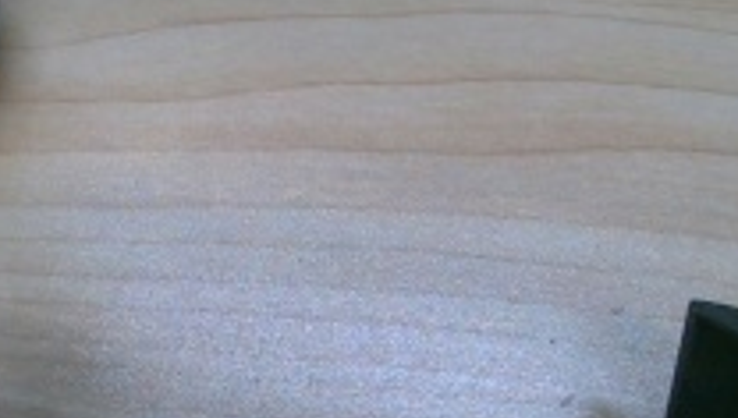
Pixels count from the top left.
Query: I'm wondering how far point (693, 352) is from point (587, 253). (in cm)
Result: 2.7 centimeters.
Query: I'm wondering how far point (267, 108) is from point (282, 274). (in cm)
Result: 2.6 centimeters.
Query: I'm wondering how far point (402, 108) is from point (406, 256). (in cm)
Result: 2.3 centimeters.
Query: How far into the scene is point (282, 274), counting from the camera? (in cm)
Result: 9.2 centimeters.
Query: Estimate the camera's range to point (267, 108). (in cm)
Result: 10.6 centimeters.
Query: point (406, 256) further from lens than point (693, 352)
Answer yes or no.
Result: Yes.
